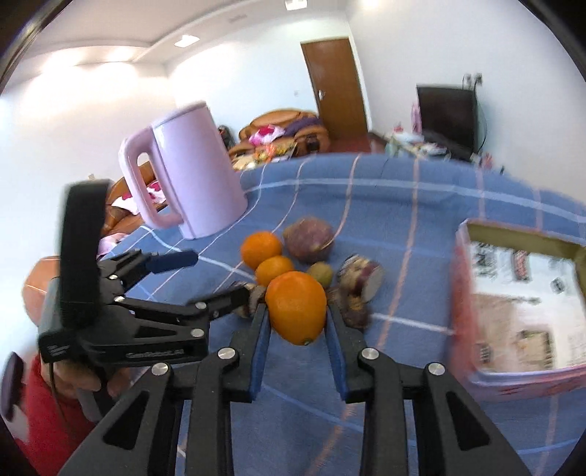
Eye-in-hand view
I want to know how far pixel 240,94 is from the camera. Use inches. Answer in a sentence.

The camera sees pixel 240,94 at a depth of 132.2 inches.

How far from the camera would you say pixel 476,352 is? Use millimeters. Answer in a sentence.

From where the picture was taken, pixel 476,352 is about 87 millimeters away.

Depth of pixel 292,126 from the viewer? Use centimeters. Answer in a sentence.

Measured from the camera, pixel 292,126 is 313.3 centimeters away.

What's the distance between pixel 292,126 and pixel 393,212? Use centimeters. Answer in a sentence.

The actual distance between pixel 292,126 and pixel 393,212 is close to 345.5 centimeters.

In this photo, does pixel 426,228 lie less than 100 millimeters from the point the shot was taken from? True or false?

false

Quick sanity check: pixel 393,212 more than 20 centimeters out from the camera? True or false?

true

